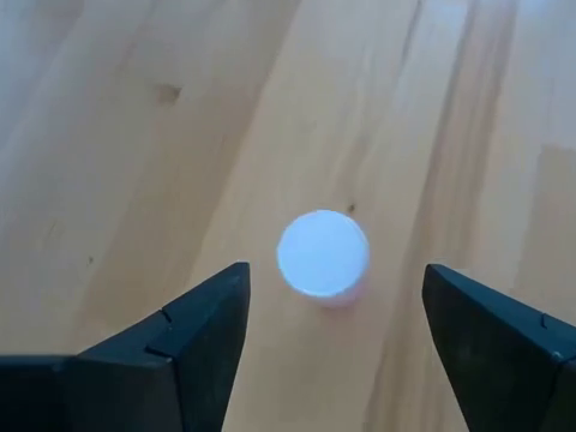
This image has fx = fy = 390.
Which sits further from the lens, the spot at pixel 295,47 or the spot at pixel 233,256?
Answer: spot at pixel 295,47
Determine whether the spot at pixel 485,371 or the spot at pixel 43,220 is closer to the camera.
Answer: spot at pixel 485,371
Distance of the spot at pixel 17,317 from the lens (centimeters)? Number only.
Answer: 19.2
the camera and the spot at pixel 238,54 more than 9 cm apart?
Answer: yes
Estimate depth: the spot at pixel 509,287. Measure in centimeters. Number only.
Answer: 15.9
